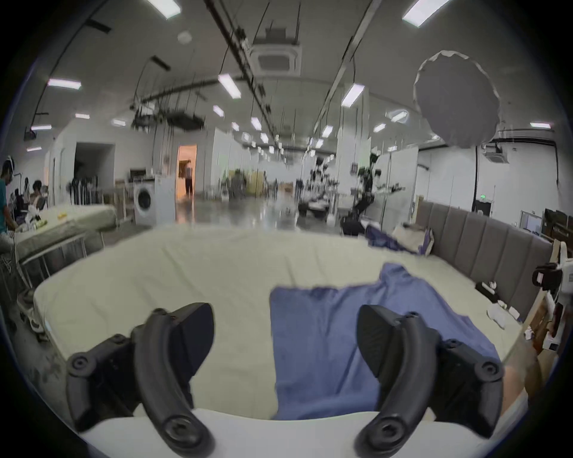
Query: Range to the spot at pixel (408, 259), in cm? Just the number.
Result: 80.4
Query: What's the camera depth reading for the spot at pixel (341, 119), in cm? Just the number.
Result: 547.1
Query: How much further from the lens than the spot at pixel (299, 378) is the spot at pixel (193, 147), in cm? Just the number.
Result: 568.3
